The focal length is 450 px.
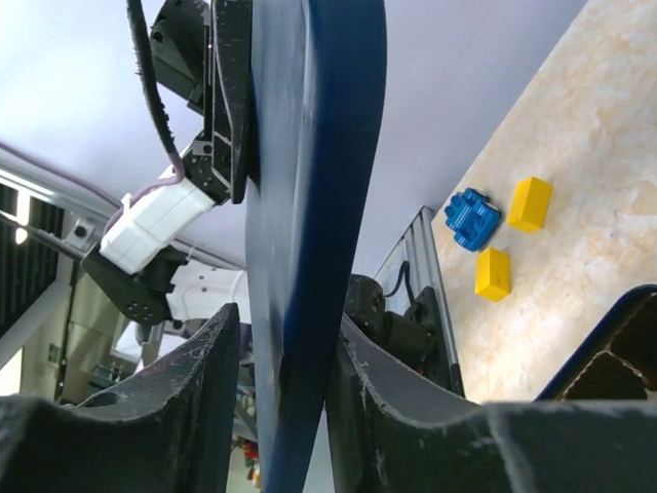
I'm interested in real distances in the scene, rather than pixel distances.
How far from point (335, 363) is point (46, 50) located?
2.823ft

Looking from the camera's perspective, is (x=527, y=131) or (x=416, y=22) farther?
(x=416, y=22)

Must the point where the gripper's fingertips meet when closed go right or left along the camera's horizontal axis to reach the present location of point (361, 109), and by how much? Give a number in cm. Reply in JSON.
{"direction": "right", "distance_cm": 2.1}

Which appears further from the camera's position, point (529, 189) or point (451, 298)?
point (451, 298)

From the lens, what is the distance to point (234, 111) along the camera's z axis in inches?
9.11

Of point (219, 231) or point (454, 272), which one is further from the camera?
point (219, 231)

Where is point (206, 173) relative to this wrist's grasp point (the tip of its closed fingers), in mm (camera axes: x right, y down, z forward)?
(-96, -89, 254)

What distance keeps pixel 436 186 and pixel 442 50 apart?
219 mm

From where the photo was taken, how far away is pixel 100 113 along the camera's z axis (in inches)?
30.46

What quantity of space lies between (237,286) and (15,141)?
63.6cm

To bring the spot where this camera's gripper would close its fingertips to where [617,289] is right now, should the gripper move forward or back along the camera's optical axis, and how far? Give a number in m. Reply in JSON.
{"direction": "forward", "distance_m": 0.200}

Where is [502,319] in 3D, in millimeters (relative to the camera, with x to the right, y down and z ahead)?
(176, 75, 465)

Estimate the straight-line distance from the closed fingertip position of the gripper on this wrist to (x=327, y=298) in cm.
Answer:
5.7

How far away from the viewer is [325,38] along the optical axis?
69 millimetres

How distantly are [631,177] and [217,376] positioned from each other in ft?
1.320

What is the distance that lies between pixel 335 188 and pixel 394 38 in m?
0.649

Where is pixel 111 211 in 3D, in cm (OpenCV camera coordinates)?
(-43.5, -7.1, 85.5)

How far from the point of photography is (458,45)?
651mm

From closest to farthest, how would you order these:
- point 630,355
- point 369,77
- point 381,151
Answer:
point 369,77, point 630,355, point 381,151

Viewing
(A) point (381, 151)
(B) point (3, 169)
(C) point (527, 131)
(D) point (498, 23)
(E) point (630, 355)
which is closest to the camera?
(E) point (630, 355)

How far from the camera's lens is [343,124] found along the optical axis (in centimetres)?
7.4

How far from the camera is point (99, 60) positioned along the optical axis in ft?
2.352

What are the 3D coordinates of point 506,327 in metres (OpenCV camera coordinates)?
(0.175, 0.080, 0.453)

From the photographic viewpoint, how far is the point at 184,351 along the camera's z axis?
96mm

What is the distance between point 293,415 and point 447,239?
581 millimetres

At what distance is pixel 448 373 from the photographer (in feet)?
1.666

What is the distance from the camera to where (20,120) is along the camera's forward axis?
0.800 m
